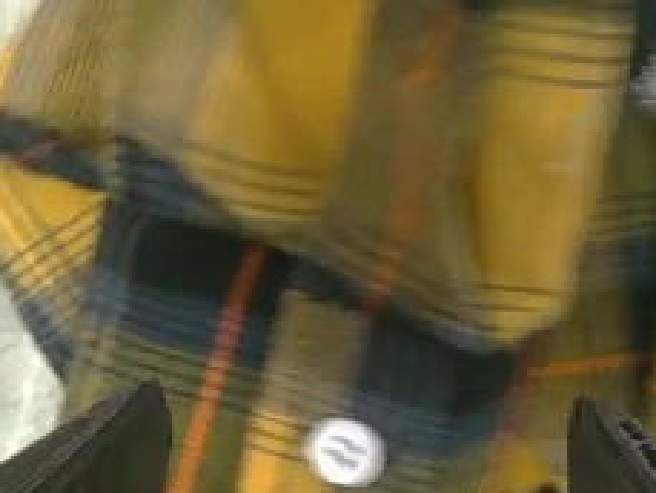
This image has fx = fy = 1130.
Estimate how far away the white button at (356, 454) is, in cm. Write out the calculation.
Actual size ≈ 1.5 cm
Endpoints: (305, 444), (386, 461)
Size in the image = sqrt((386 - 305)^2 + (461 - 444)^2) = 83 px
Distance from the camera = focal length * actual size / size in the image = 1130 * 1.5 / 83 = 20.4 cm
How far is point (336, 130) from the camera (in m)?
0.20
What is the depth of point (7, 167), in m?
0.22
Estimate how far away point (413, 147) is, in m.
0.18
